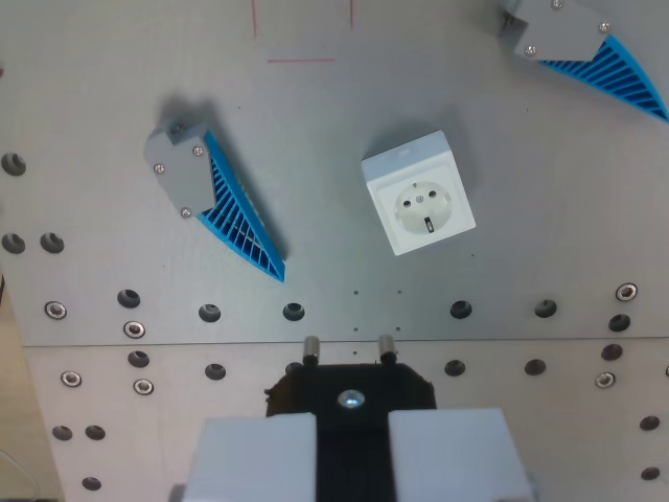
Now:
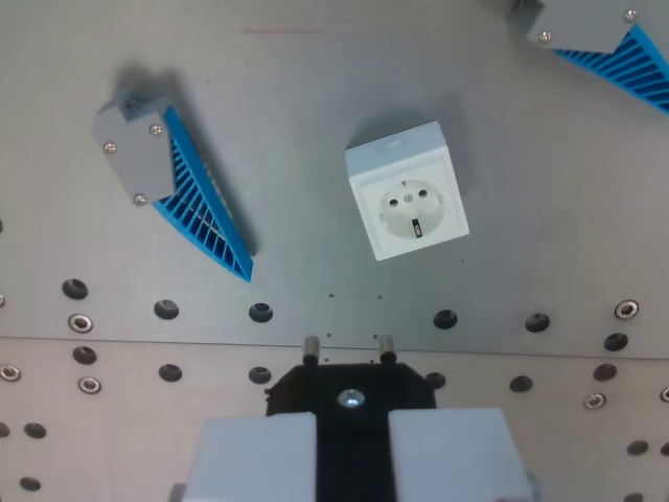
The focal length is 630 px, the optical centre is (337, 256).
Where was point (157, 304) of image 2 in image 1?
[201, 309]
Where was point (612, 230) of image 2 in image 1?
[606, 219]
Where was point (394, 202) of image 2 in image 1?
[407, 203]
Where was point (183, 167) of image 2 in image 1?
[222, 183]
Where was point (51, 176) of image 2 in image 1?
[107, 198]
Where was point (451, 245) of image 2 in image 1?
[461, 240]
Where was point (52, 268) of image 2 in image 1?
[108, 280]
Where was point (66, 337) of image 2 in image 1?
[121, 343]
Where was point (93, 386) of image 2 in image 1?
[146, 387]
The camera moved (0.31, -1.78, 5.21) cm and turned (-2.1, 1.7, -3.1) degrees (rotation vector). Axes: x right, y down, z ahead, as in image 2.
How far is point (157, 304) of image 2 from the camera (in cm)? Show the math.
Match in image 1: (201, 309)
Lens distortion: small
With the camera's turn undone = (201, 309) rotated by (2.1, -1.7, 3.1) degrees = (180, 278)
Shift in y = 278 - 304 = -26 px
Pixels from centre = 278 - 256 = 22 px
Depth = (focal length × move down - pixels from centre × move ahead) / shift = (630 × (-1.78) - 22 × 5.21) / (-26) = (-1121.4 - 114.62) / (-26) = -1236.02 / (-26) = 47.5 cm
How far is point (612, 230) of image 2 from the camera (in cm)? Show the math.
Match in image 1: (606, 219)
Lens distortion: small
With the camera's turn undone = (606, 219) rotated by (2.1, -1.7, 3.1) degrees = (587, 210)
Shift in x = 587 - 612 = -25 px
Pixels from centre = 587 - 337 = 250 px
Depth = (focal length × move right - pixels from centre × move ahead) / shift = (630 × 0.31 - 250 × 5.21) / (-25) = (195.3 - 1302.5) / (-25) = -1107.2 / (-25) = 44.3 cm
